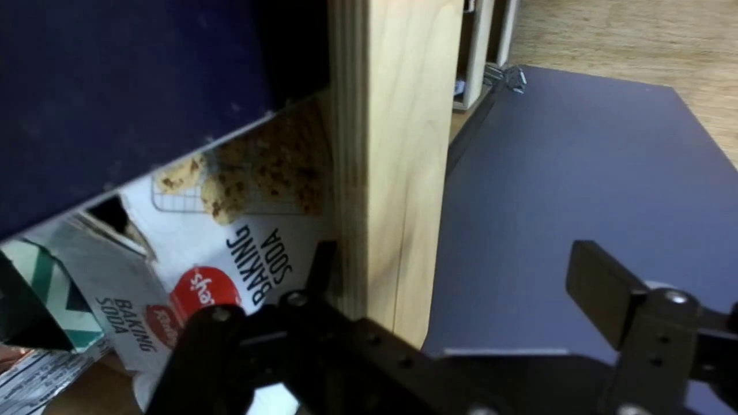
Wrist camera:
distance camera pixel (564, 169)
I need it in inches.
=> 23.4 inches
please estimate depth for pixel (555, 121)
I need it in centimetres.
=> 77.5 centimetres
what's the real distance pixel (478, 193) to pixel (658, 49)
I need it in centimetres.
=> 97.9 centimetres
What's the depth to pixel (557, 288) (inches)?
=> 14.6 inches
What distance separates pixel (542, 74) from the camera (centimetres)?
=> 112.8 centimetres
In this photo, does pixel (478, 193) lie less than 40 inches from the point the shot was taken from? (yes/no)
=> yes
